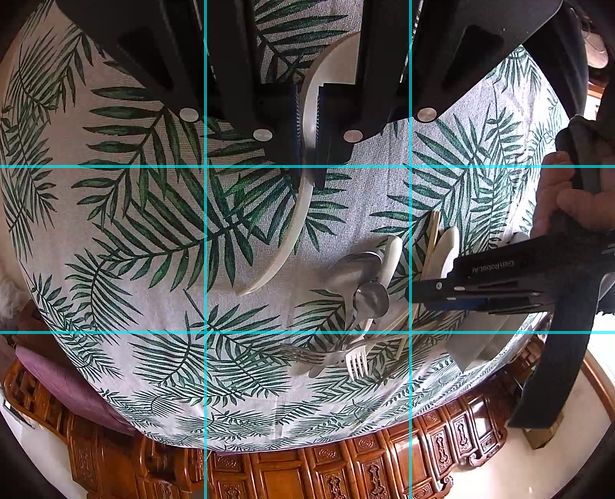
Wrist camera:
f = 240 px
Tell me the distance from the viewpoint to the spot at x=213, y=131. ~11 cm
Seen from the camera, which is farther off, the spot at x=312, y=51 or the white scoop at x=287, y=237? The white scoop at x=287, y=237
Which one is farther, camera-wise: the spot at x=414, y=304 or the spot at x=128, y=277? The spot at x=414, y=304
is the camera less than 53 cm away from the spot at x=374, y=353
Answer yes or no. Yes
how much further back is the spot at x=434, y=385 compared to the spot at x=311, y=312 ~21 cm
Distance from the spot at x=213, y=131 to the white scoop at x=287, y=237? ~7 cm
